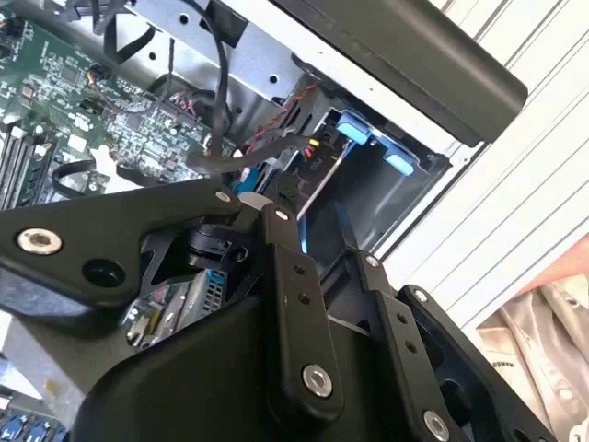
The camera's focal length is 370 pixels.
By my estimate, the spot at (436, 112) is 170 mm from the camera.
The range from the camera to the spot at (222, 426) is 57 mm.
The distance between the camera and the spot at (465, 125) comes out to 173 mm.
